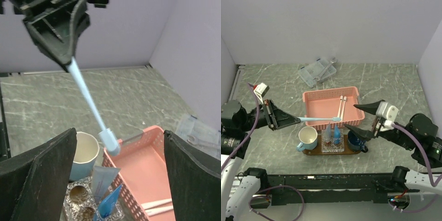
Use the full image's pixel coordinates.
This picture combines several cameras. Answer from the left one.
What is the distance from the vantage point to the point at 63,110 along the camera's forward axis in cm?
69.2

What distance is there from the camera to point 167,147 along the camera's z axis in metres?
0.13

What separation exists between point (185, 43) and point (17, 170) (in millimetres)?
908

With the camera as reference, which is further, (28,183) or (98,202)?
(98,202)

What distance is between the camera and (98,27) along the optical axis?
32.15 inches

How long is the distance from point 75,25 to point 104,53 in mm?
623

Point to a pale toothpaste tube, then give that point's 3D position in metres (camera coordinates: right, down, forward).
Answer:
[103,179], at (-0.014, 0.132, 0.383)

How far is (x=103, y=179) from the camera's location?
0.38 metres

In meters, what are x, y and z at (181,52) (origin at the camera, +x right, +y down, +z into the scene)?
(0.320, -0.260, 0.872)

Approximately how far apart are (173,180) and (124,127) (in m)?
0.58

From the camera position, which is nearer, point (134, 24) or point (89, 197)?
point (89, 197)

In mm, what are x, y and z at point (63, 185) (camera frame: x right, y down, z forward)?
(-28, 46, 123)

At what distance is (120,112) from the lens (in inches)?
29.31

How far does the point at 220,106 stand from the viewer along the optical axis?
2.419ft

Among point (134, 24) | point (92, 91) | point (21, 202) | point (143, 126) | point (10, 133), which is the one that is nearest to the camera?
point (21, 202)

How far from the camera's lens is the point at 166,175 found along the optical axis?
0.60m

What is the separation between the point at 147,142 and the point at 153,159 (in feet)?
0.19

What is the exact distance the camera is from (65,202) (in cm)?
39.4
